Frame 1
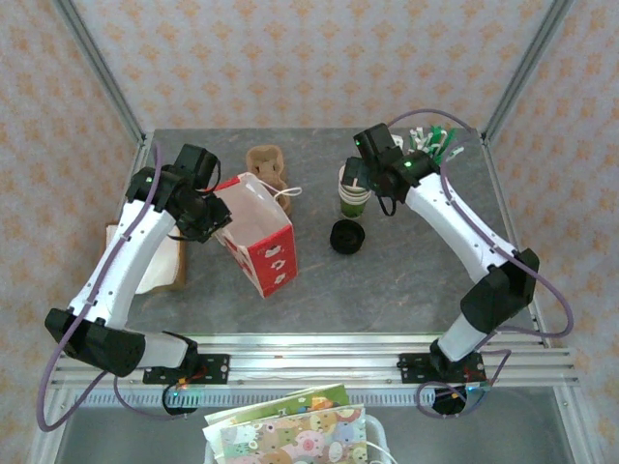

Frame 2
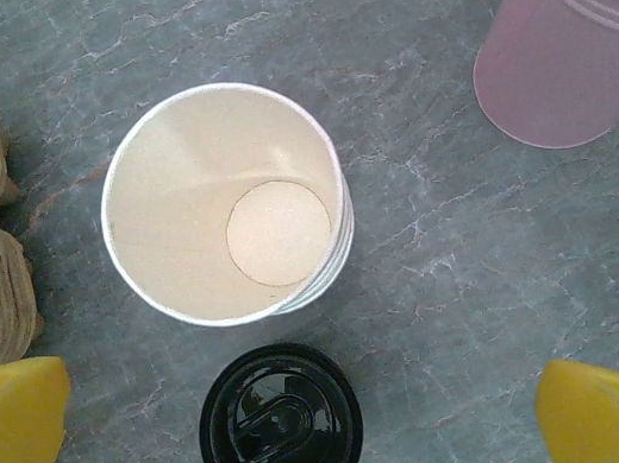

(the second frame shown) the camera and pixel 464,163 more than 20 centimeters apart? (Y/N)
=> Y
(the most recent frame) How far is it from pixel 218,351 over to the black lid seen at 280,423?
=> roughly 7.3 centimeters
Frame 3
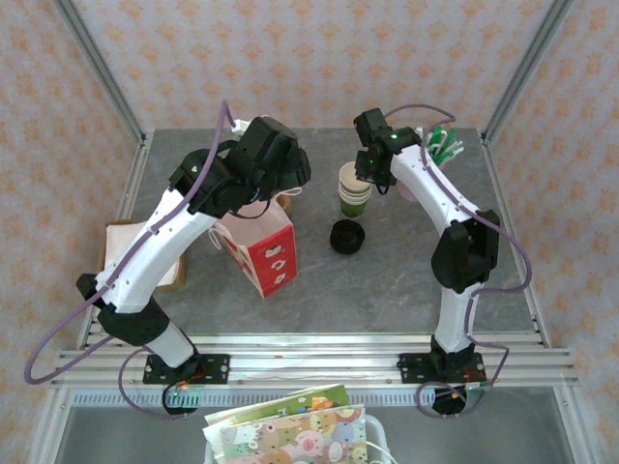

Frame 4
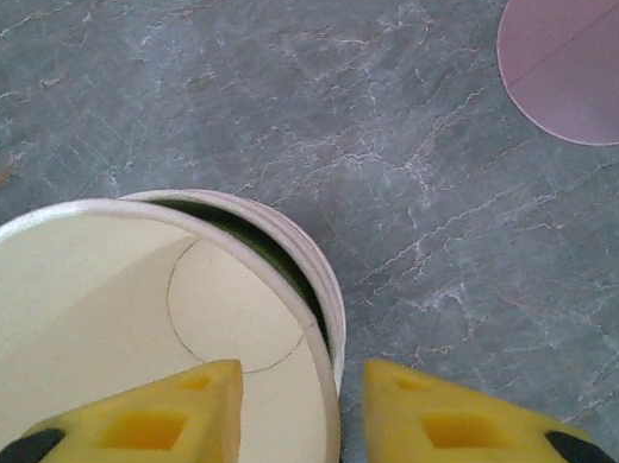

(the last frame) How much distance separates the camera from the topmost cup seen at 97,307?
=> roughly 14.6 centimeters
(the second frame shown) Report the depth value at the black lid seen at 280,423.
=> roughly 28.3 centimeters
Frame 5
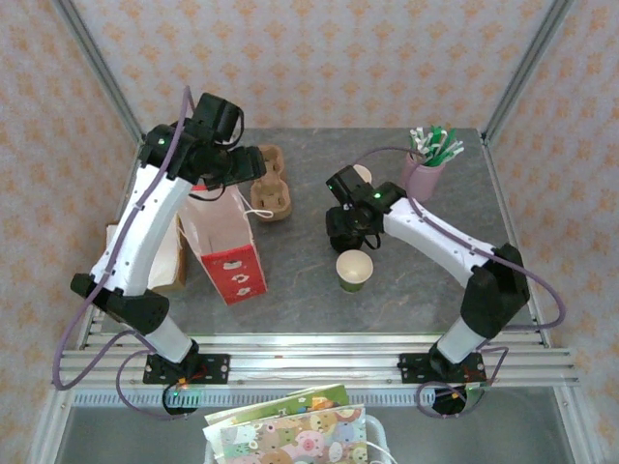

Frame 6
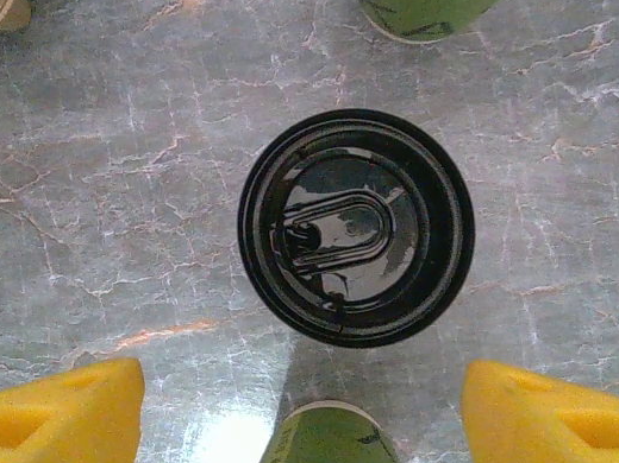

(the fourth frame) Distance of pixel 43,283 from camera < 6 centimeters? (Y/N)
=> N
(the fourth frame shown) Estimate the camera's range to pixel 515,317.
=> roughly 25.4 centimeters
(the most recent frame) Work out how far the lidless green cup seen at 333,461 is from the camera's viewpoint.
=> roughly 17.0 centimeters
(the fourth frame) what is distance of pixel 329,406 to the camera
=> roughly 9.1 centimeters
